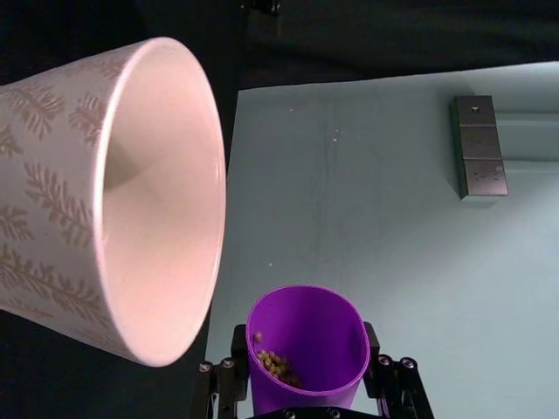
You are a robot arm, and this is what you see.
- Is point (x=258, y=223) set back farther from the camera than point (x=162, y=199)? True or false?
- true
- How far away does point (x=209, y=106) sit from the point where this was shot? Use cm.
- 18.0 centimeters
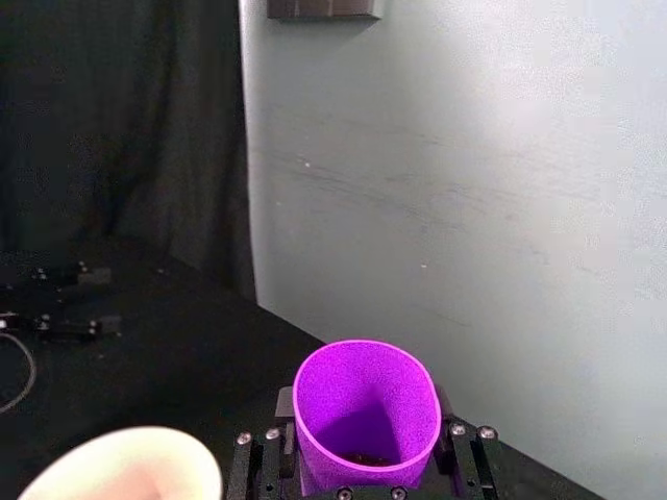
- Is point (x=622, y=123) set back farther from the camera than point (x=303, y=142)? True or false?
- false
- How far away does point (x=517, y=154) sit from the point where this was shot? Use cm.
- 65.2 centimeters
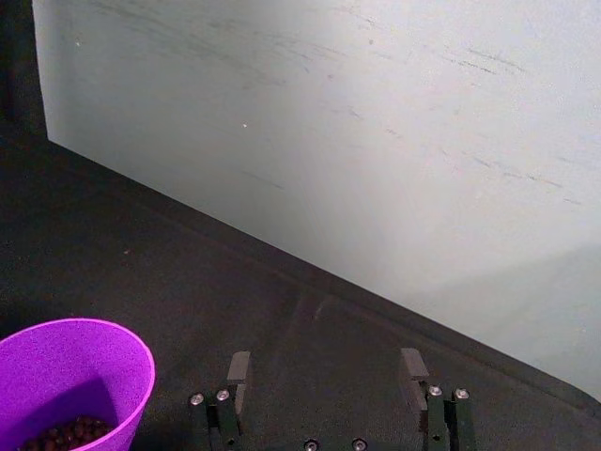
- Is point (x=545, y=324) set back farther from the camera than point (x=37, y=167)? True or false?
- true
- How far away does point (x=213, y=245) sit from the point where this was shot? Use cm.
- 39.9 centimeters
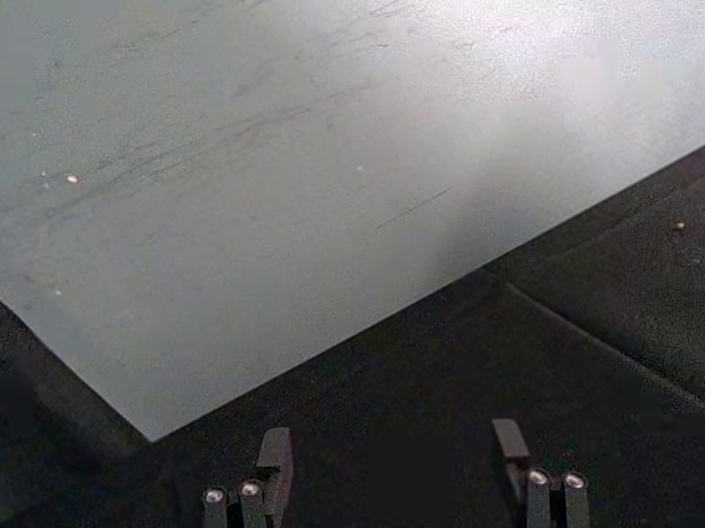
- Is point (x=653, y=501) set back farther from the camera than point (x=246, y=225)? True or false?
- false
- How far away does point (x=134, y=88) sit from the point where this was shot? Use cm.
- 58.1 centimeters
